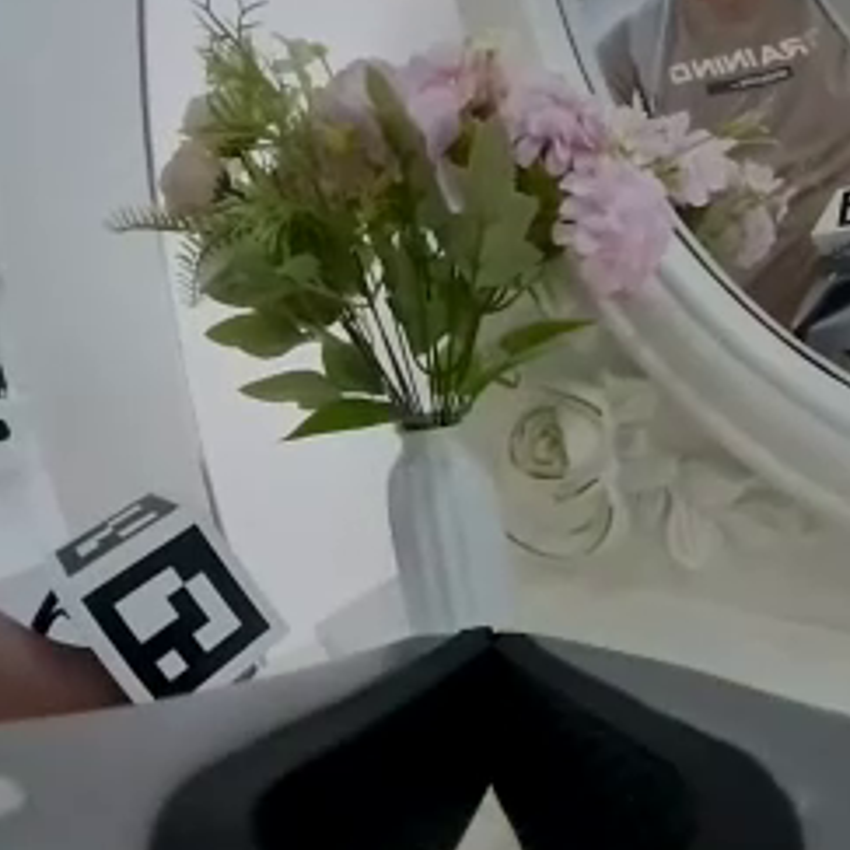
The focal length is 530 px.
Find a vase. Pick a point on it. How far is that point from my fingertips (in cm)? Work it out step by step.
Where the fingertips would meet: at (459, 631), depth ≈ 10.7 cm
Vase: at (459, 585), depth ≈ 24.7 cm
Forward = object depth − fingertip depth = 24.7 − 10.7 = 14.0 cm
Right of the fingertips ≈ -0.9 cm
Down from the fingertips ≈ 4.6 cm
Total distance = √(forward² + right² + down²) = √(14.0² + (-0.9)² + 4.6²) = 14.8 cm
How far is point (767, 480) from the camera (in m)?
0.235
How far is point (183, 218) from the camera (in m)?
0.221
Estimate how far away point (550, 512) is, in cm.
29.9
